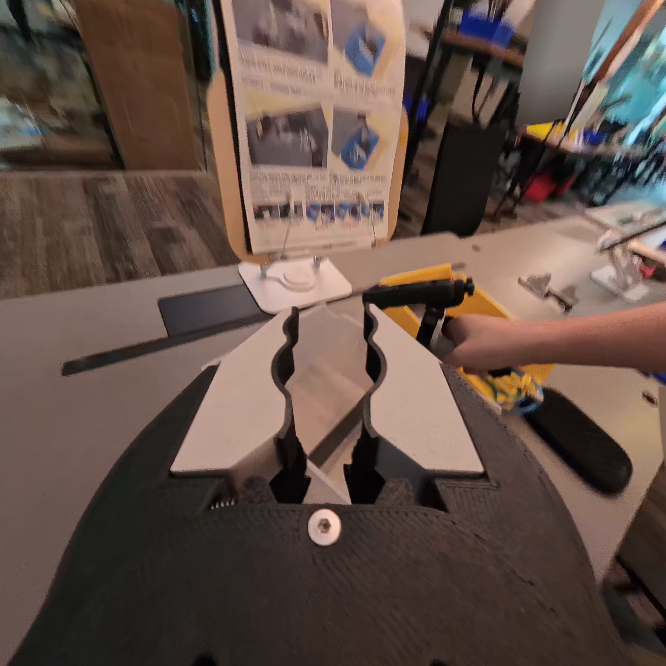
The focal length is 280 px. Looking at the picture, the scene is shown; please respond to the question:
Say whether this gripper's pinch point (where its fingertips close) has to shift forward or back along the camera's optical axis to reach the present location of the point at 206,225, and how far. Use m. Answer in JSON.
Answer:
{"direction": "forward", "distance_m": 1.797}

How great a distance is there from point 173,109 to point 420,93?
1.76 m

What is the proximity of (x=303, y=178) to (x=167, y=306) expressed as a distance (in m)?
0.33

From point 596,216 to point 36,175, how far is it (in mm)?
3610

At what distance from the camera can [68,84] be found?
299.3cm

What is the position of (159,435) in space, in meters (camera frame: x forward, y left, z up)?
(0.071, 0.044, -0.026)

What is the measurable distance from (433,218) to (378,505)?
120.9 centimetres

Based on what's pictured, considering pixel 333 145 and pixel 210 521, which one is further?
pixel 333 145

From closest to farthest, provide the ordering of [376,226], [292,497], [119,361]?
1. [292,497]
2. [119,361]
3. [376,226]

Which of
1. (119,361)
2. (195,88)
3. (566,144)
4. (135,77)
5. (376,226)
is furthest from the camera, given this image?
(566,144)

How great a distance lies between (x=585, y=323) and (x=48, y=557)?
56.6 cm

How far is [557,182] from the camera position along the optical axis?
3.93 metres

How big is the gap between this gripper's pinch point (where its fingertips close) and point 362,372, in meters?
0.37

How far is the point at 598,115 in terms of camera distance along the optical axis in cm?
335.2

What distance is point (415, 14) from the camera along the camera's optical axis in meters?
3.56

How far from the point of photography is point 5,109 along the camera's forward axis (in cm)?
215.1

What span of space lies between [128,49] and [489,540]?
281.0 cm

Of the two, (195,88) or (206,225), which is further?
(195,88)

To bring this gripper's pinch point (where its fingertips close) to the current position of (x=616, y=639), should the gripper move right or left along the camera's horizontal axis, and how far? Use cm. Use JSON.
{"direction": "right", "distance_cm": 4.3}

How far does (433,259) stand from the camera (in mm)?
851

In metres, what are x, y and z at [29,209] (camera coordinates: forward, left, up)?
(1.676, 1.822, 0.740)

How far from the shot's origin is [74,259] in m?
1.49

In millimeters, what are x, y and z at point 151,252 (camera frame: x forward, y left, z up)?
(1657, 1077, 478)

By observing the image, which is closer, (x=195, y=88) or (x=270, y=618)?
(x=270, y=618)

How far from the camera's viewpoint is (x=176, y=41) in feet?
6.00

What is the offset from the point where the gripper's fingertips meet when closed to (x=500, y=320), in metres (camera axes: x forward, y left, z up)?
(0.155, -0.185, 0.000)

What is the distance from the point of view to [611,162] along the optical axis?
178.90 inches
